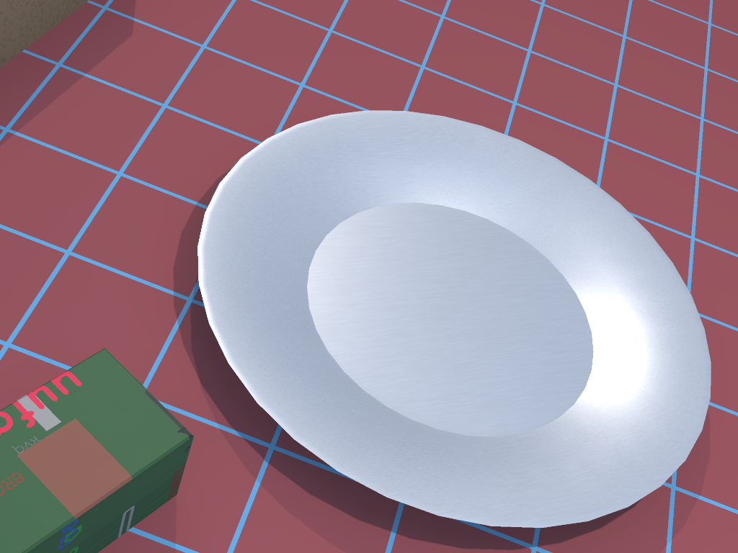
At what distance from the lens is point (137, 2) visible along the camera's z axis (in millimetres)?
579

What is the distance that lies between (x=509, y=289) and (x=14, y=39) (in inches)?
9.69

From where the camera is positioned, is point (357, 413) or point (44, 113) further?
point (44, 113)

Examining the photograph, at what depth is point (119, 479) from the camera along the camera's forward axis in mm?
357

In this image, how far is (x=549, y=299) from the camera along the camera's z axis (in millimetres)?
512

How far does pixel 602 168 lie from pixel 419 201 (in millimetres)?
115

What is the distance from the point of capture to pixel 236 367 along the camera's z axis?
42.3 cm

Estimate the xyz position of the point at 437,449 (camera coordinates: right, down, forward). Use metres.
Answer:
(0.026, 0.065, 0.435)

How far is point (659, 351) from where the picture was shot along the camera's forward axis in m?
0.50

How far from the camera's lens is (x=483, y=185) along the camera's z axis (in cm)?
54.2

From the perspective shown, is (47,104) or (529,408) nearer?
(529,408)

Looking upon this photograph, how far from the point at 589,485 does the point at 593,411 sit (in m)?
0.04

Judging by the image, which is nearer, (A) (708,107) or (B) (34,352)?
(B) (34,352)

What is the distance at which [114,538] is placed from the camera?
0.38 meters

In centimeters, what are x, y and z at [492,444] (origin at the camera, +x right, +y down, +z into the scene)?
(4.7, 6.5, 44.7)

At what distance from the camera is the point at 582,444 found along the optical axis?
0.45 metres

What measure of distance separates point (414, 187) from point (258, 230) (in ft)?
0.29
